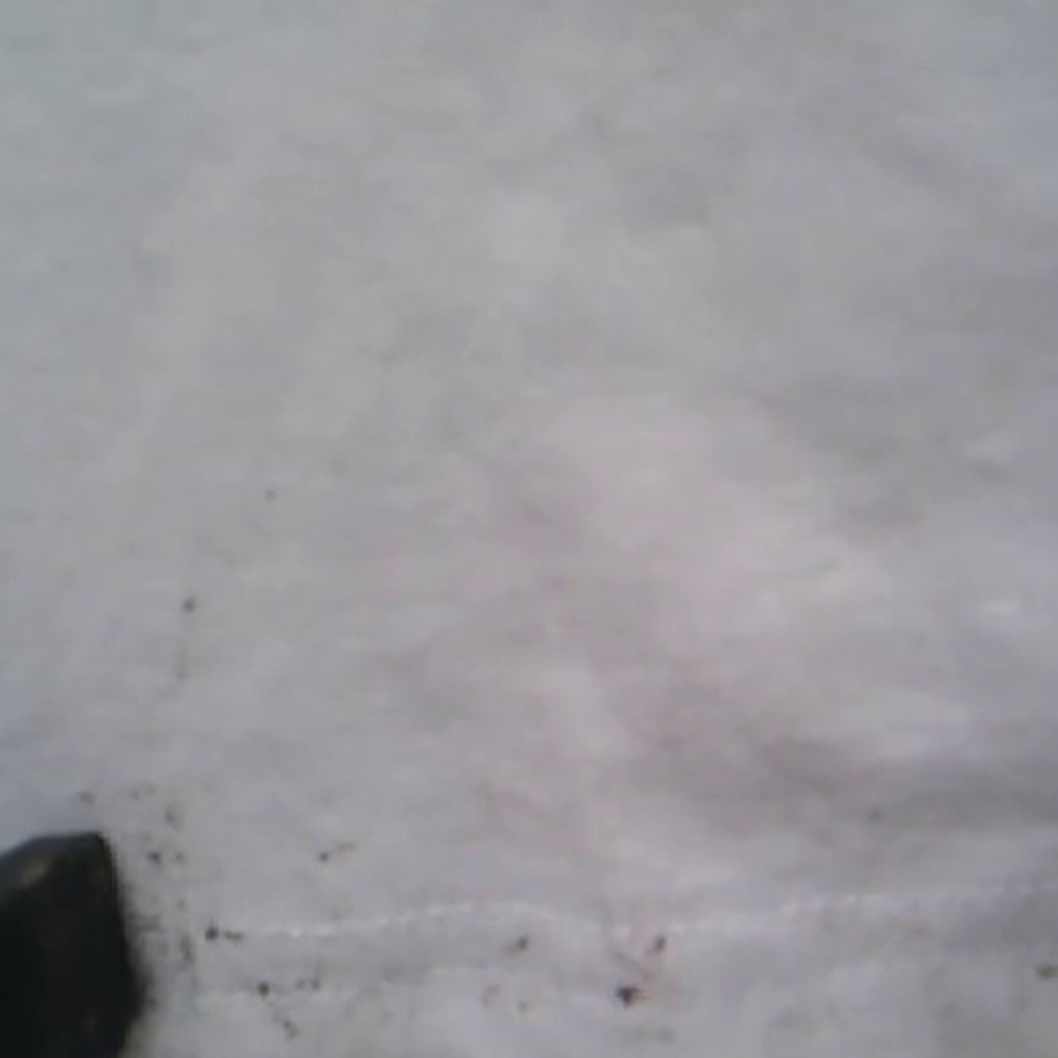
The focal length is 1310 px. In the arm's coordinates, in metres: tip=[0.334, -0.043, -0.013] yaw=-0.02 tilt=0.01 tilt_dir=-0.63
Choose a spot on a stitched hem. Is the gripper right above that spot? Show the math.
Stitched hem: at (632, 960)
Spot straight below the gripper: (644, 911)
Gap right in the image ≈ -0.001 m
Gap up in the image ≈ -0.005 m
Image right, in the arm's axes = (cos(yaw), sin(yaw)) = (cos(-0.02), sin(-0.02)) = (1.000, -0.020)
Image up, in the arm's axes = (-sin(yaw), cos(yaw)) = (0.020, 1.000)
Move = gap right × image right + gap up × image up = -0.001 × (1.000, -0.020) + (-0.005) × (0.020, 1.000) = (-0.001, -0.005) m
New position = tip + move = (0.334, -0.043) + (-0.001, -0.005) = (0.333, -0.048) m
Length of the move = √((-0.001)² + (-0.005)²) = 0.005 m
Lined up (within 0.02 m)? 0.005 < 0.02, so yes
